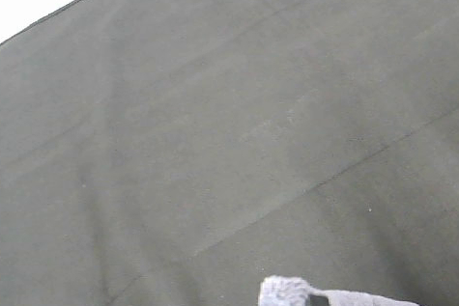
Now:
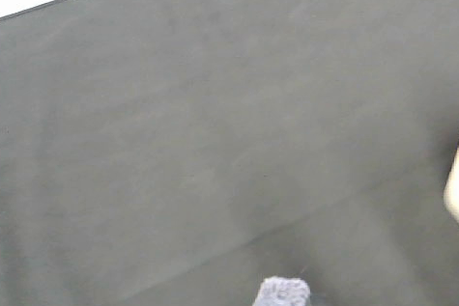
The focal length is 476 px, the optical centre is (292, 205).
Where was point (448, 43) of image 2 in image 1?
out of view
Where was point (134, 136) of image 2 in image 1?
[194, 97]
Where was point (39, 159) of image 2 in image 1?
[111, 131]
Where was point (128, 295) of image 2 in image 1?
[199, 250]
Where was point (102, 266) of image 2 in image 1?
[175, 225]
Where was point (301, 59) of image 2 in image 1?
out of view
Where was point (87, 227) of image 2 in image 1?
[158, 189]
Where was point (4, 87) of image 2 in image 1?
[76, 68]
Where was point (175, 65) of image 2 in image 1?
[227, 19]
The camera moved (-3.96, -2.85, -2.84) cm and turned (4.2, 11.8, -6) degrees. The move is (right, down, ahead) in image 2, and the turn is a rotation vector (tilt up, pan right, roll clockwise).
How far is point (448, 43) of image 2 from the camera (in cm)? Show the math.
Same point in image 1: out of view, so can't triangulate
Estimated depth ≈ 77.4 cm
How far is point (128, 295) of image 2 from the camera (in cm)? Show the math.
Same point in image 1: (199, 250)
Lens distortion: small
Corrected for the turn = (199, 250) rotated by (-4.2, -11.8, 6) degrees = (83, 274)
Disparity in x = 83 − 128 = -45 px
Pixels from centre = 83 − 292 = -209 px
Depth = (focal length × move right − pixels from centre × move ahead) / disparity = (476 × (-3.96) − (-209) × (-2.84)) / (-45) = (-1884.96 − 593.56) / (-45) = -2478.52 / (-45) = 55.1 cm
